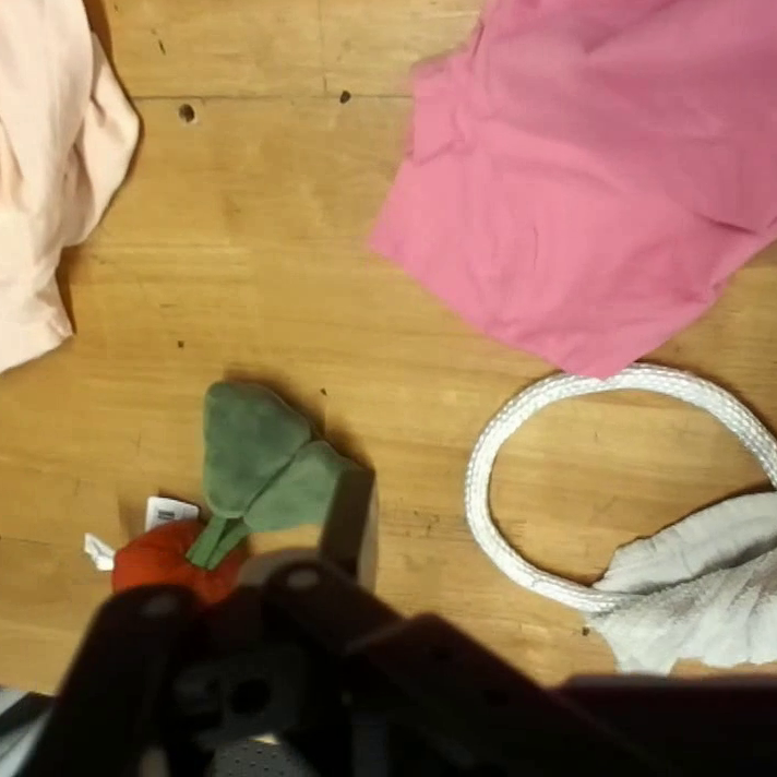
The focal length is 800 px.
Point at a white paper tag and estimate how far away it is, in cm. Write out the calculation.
Location: (169, 511)
Edges: (145, 513), (199, 513)
Apparent size = 199 - 145 = 54 px
Real size: about 3.7 cm
Distance from the camera = focal length * real size / apparent size = 800 * 3.7 / 54 = 54.8 cm
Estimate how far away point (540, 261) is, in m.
0.376
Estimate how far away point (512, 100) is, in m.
0.348
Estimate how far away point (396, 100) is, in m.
0.391
